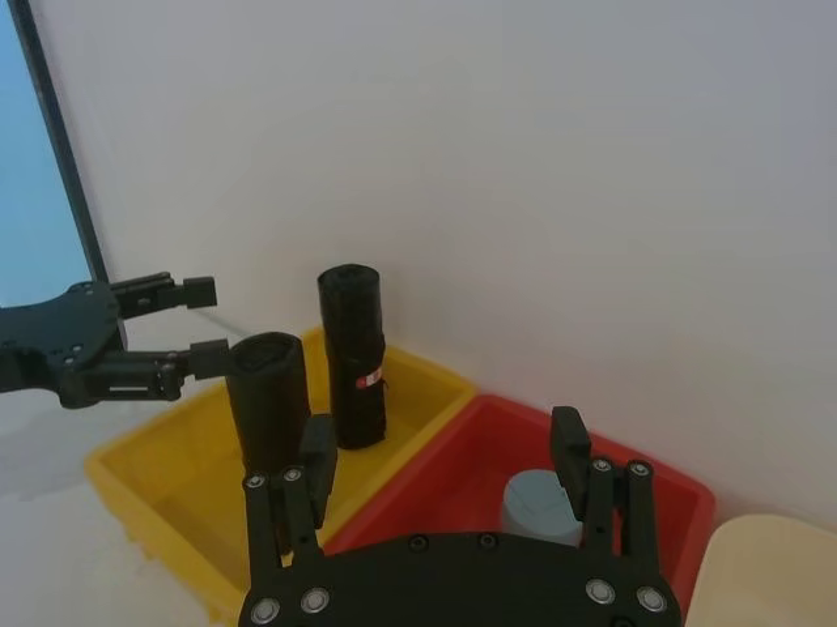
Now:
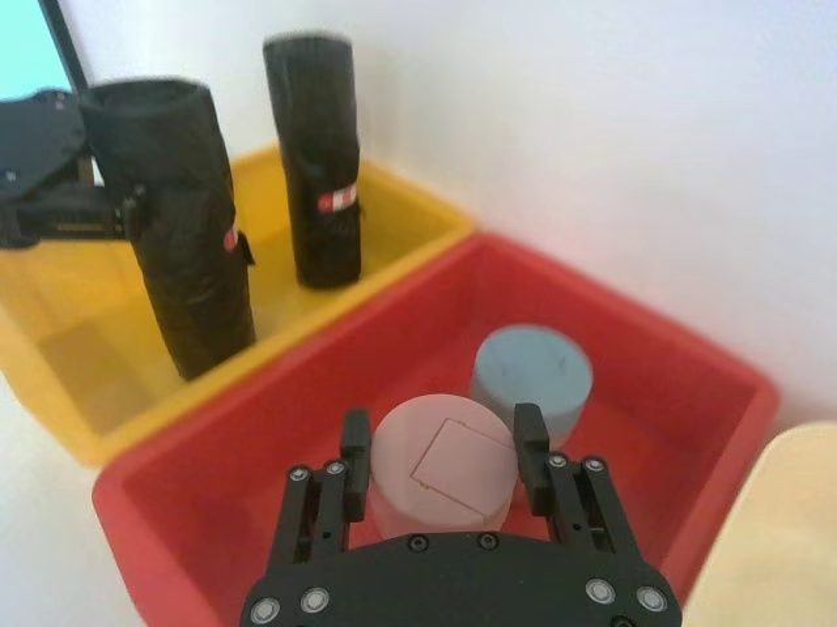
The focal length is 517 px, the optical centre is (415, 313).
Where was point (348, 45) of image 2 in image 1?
[377, 274]
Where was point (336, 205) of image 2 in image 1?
[368, 383]
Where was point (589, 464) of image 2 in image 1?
on the gripper
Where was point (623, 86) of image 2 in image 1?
[571, 300]
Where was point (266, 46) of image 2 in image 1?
[321, 283]
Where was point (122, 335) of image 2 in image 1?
[200, 506]
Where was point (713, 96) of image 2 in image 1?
[629, 307]
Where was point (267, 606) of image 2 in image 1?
on the gripper
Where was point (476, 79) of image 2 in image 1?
[468, 289]
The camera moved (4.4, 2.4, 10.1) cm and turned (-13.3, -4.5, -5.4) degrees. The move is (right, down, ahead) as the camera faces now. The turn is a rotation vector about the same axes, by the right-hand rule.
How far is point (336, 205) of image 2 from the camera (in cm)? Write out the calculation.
Match in image 1: (368, 383)
Lens distortion: small
With the camera's turn undone = (368, 383) rotated by (13.3, 4.5, 5.4) degrees = (408, 260)
Disparity in x = 408 - 336 = 72 px
Pixels from centre = 408 - 415 = -7 px
Depth = (focal length * move right - pixels from centre * move ahead) / disparity = (517 * 4.4 - (-7) * 10.1) / 72 = (2274.8 - (-70.7)) / 72 = 2345.5 / 72 = 32.6 cm
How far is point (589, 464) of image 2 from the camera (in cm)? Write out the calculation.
Match in image 1: it moves with the camera, so can't triangulate
Estimated depth: about 14.0 cm
